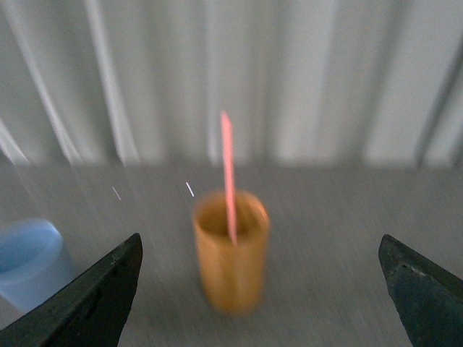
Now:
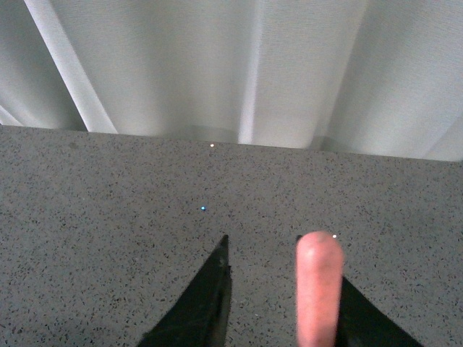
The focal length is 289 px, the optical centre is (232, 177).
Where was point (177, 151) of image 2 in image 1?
[174, 164]
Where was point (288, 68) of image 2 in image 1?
[228, 114]
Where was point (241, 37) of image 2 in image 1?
[205, 102]
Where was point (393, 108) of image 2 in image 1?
[285, 133]
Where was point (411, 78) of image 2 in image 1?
[287, 116]
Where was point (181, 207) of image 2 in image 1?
[177, 187]
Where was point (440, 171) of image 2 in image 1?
[319, 166]
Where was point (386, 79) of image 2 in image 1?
[277, 118]
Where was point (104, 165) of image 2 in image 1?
[132, 173]
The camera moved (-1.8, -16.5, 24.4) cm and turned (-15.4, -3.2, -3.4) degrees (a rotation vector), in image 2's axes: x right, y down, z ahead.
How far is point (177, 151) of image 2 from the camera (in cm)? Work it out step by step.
Match in image 1: (174, 164)
Lens distortion: small
Without the rotation = (174, 164) rotated by (15.4, 3.2, 3.4) degrees = (191, 81)
Shift in y = 81 − 151 = -70 px
Pixels from centre = 81 − 177 = -96 px
Depth = (focal length × move down − pixels from centre × move ahead) / shift = (289 × (-16.5) − (-96) × 24.4) / (-70) = (-4768.5 − (-2342.4)) / (-70) = -2426.1 / (-70) = 34.7 cm
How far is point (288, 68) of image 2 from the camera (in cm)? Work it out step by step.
Match in image 1: (228, 114)
Lens distortion: small
Without the rotation = (228, 114) rotated by (15.4, 3.2, 3.4) degrees = (251, 26)
Shift in y = 26 − 68 = -42 px
Pixels from centre = 26 − 177 = -151 px
Depth = (focal length × move down − pixels from centre × move ahead) / shift = (289 × (-16.5) − (-151) × 24.4) / (-42) = (-4768.5 − (-3684.4)) / (-42) = -1084.1 / (-42) = 25.8 cm
